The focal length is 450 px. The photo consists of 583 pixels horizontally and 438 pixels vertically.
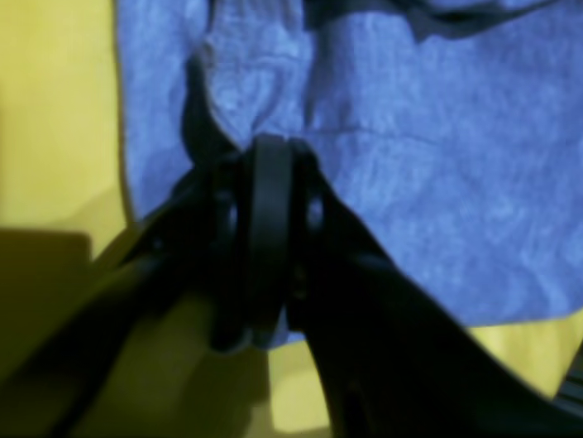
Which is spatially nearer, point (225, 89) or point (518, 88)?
point (225, 89)

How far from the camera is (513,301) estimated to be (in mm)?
166

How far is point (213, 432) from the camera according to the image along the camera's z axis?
12.3cm

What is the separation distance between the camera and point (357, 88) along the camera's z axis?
0.124 m

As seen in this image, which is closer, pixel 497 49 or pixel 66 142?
pixel 66 142

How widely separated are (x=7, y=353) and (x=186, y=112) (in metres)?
0.071

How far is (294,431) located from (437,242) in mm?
73

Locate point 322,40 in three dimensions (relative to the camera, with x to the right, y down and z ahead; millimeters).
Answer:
(8, -50, 126)

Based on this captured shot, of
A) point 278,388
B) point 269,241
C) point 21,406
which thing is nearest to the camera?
point 21,406

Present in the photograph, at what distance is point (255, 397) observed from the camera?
0.129 m

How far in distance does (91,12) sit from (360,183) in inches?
3.18

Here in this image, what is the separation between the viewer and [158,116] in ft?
0.366

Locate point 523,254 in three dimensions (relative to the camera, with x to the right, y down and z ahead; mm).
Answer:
(85, 13, 173)

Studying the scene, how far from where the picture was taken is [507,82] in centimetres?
16.4

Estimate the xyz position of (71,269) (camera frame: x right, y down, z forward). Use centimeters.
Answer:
(-5.3, 1.2, 10.4)

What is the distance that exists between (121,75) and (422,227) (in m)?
0.098

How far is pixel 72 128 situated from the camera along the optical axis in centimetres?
10.3

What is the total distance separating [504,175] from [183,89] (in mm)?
118

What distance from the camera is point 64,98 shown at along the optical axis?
0.102 metres

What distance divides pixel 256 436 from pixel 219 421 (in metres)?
0.012

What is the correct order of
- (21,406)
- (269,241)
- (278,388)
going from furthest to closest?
(278,388) > (269,241) > (21,406)

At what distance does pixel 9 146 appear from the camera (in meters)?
0.096
